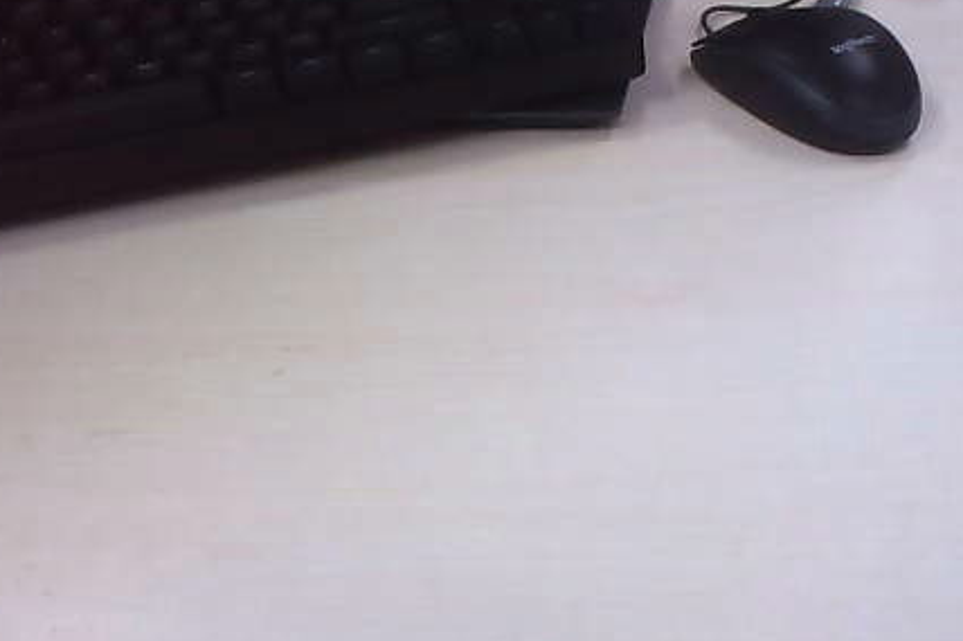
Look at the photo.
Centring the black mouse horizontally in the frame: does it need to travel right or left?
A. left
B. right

A

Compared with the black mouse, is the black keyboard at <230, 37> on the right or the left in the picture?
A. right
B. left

B

